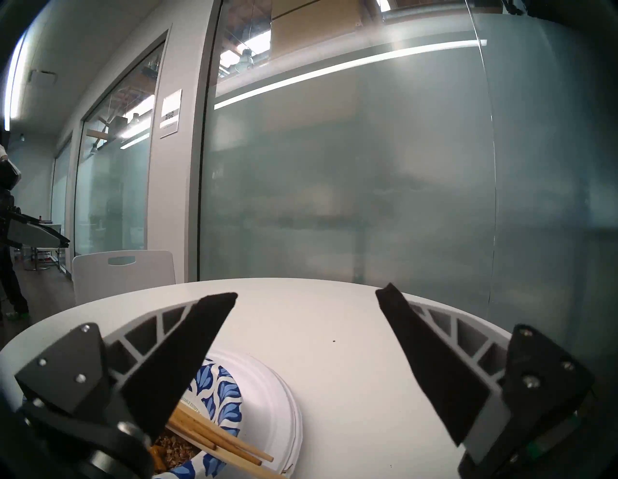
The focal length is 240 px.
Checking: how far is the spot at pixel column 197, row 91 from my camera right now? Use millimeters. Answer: 1231
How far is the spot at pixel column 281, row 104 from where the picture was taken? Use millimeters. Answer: 1021
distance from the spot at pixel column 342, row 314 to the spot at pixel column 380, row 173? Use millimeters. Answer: 526
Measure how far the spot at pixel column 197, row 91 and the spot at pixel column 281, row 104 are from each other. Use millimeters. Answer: 596
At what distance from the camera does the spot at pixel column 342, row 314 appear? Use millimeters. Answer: 506
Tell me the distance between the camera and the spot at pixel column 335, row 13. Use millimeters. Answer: 921
